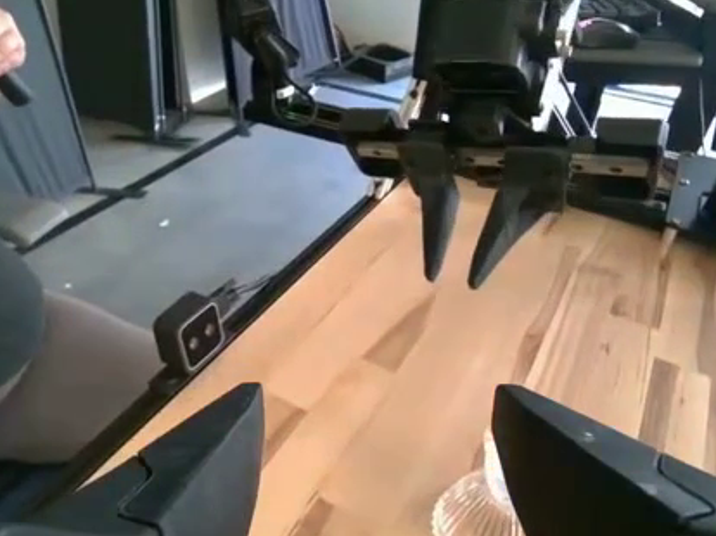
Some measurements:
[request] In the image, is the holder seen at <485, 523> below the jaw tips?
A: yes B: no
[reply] A: yes
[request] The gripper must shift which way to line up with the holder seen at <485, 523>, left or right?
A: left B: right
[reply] B: right
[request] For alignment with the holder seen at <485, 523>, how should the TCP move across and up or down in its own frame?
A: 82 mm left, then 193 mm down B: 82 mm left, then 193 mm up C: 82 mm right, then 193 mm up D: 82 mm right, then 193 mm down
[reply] D: 82 mm right, then 193 mm down
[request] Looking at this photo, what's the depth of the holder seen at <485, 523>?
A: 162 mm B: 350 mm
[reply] B: 350 mm
